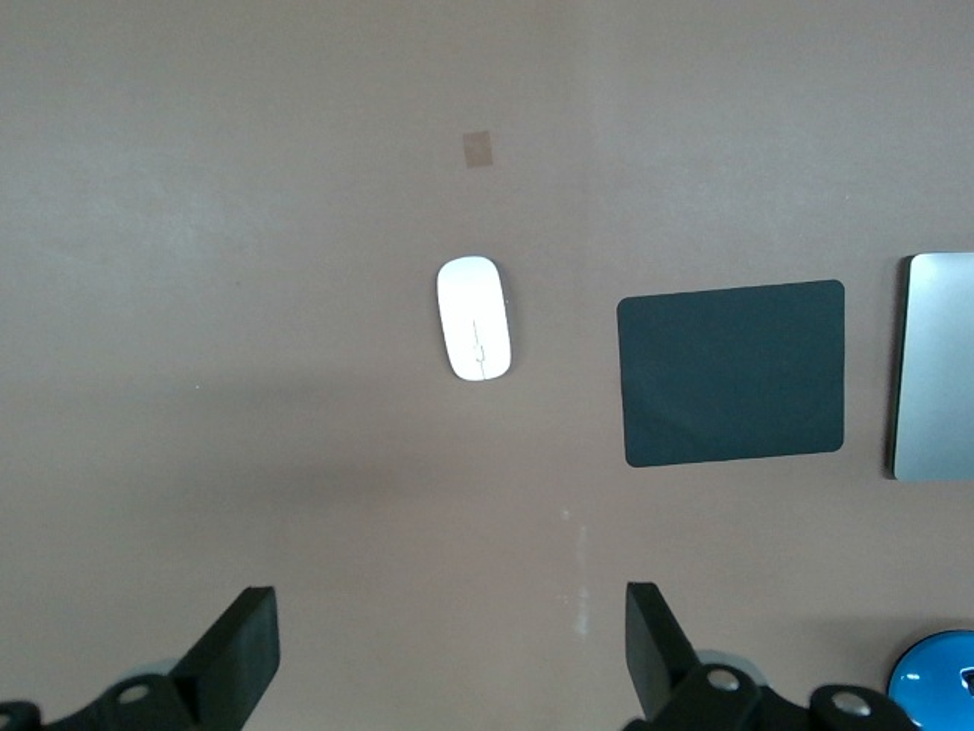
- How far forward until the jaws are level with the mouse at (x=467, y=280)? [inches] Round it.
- Something like 15 inches.
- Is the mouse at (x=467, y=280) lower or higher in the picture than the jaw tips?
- The mouse at (x=467, y=280) is higher in the picture.
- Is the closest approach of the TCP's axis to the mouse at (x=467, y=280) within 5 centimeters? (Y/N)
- N
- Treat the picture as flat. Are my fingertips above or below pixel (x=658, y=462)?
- In the picture, the fingertips are below pixel (x=658, y=462).
